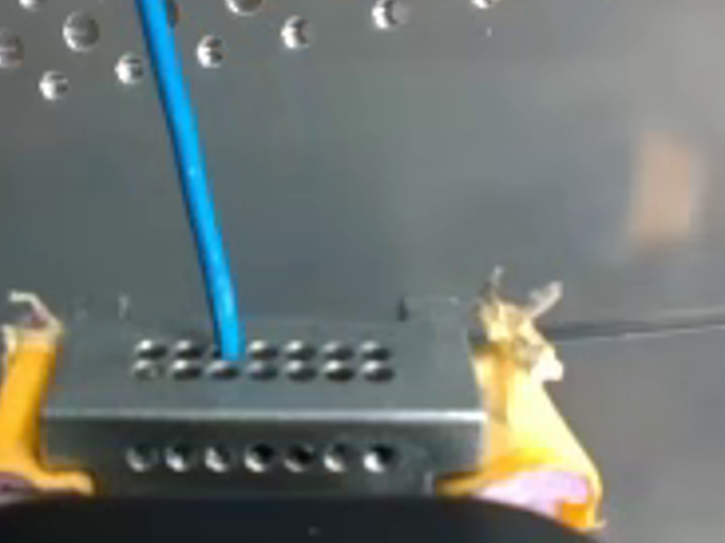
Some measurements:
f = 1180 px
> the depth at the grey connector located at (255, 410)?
Approximately 11.3 cm.
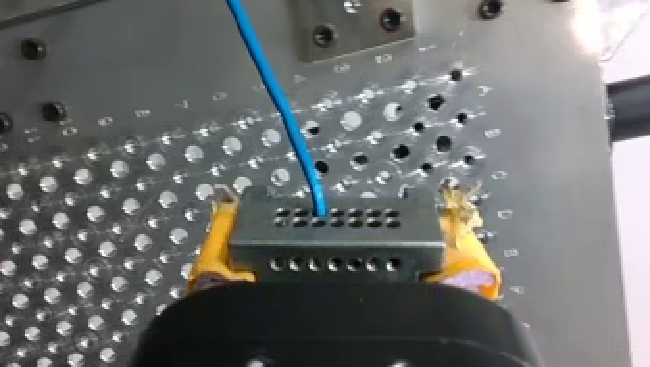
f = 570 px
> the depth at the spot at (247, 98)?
Approximately 27.8 cm.
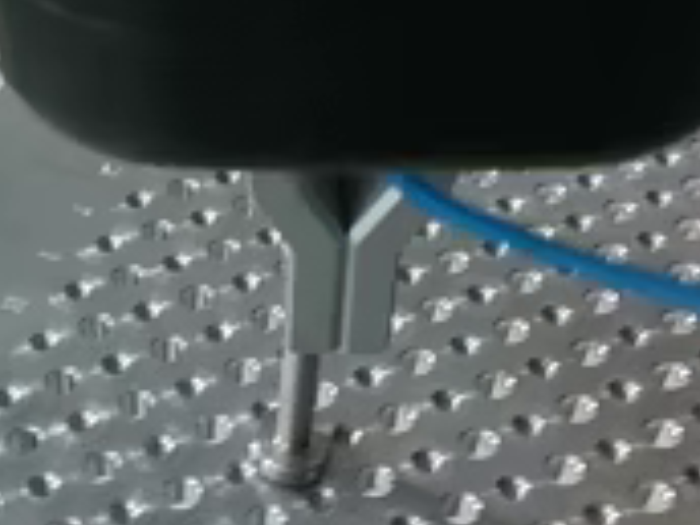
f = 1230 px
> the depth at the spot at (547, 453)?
Approximately 30.3 cm.
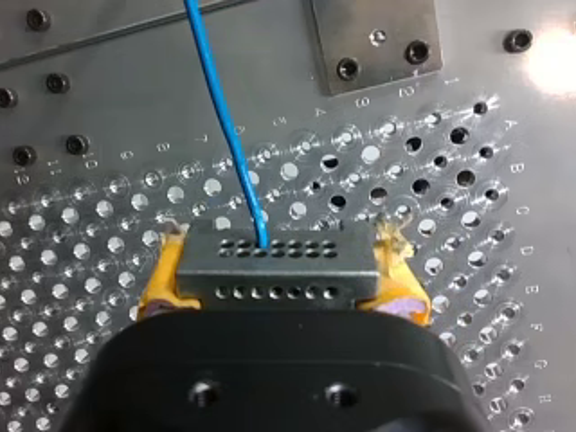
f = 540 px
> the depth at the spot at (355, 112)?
Approximately 25.5 cm.
